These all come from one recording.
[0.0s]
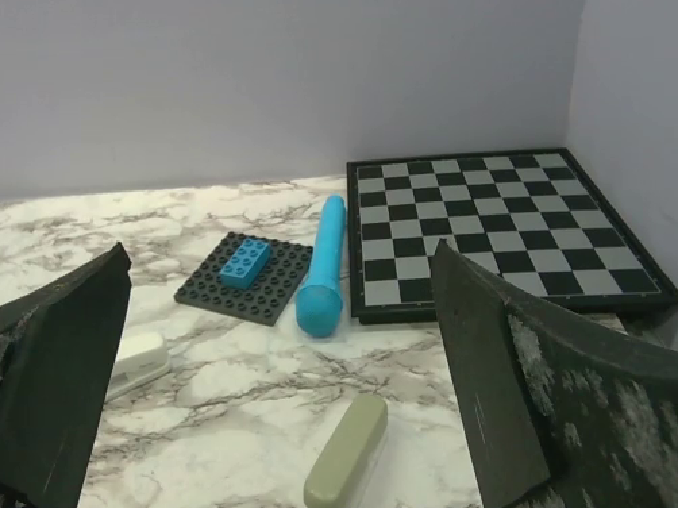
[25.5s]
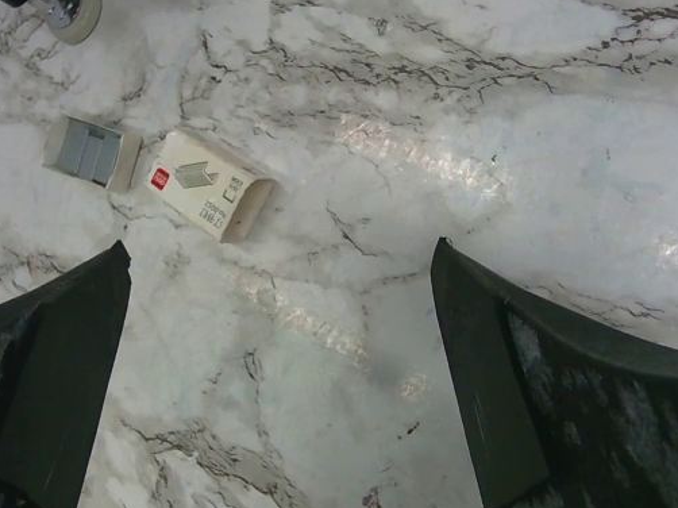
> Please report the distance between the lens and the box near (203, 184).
Roughly 0.229 metres.
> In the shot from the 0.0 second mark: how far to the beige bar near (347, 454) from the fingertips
Roughly 0.289 metres.
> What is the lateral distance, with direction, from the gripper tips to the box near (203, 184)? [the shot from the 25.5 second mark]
Left by 0.035 metres.
